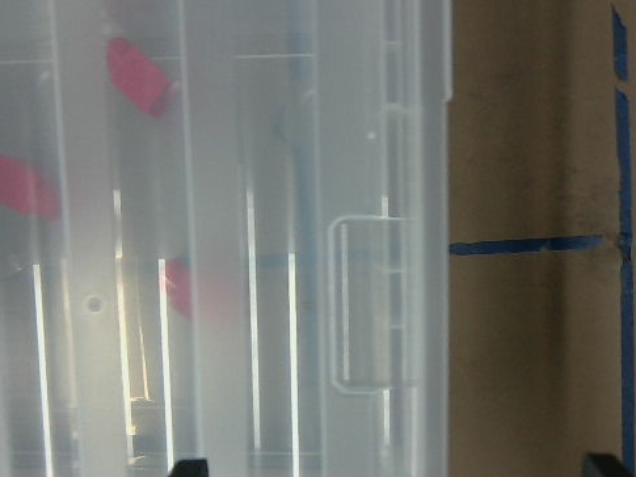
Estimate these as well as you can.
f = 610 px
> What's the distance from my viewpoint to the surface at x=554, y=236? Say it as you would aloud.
eighteen inches
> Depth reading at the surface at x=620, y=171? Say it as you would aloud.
seventeen inches
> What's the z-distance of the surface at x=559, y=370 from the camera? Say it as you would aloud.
eighteen inches
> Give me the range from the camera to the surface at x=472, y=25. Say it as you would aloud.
seventeen inches
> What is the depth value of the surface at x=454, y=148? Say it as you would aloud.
eighteen inches
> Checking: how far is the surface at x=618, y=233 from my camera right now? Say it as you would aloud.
eighteen inches
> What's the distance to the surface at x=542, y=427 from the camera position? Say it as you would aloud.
eighteen inches
